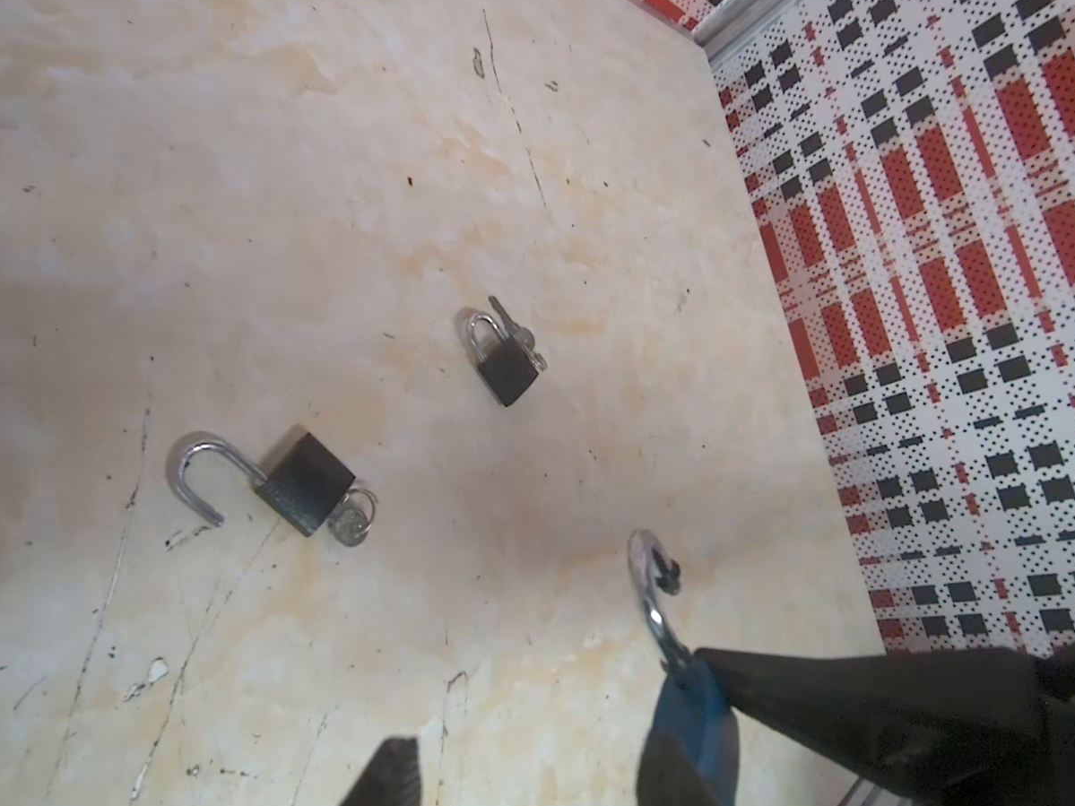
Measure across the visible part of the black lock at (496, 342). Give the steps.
Physical span ≈ 5.3 cm
Edges: (472, 311), (529, 385)
Span in the image = √((529 - 472)² + (385 - 311)²) = 93 px
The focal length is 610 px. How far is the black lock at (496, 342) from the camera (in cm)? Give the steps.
Distance = focal length · physical span / span in the image = 610 · 5.3 / 93 = 34.8 cm
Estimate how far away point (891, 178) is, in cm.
63.0
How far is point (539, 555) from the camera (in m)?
0.343
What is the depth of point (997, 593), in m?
0.594
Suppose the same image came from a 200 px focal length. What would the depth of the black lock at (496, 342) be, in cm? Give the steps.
Distance = focal length · physical span / span in the image = 200 · 5.3 / 93 = 11.4 cm
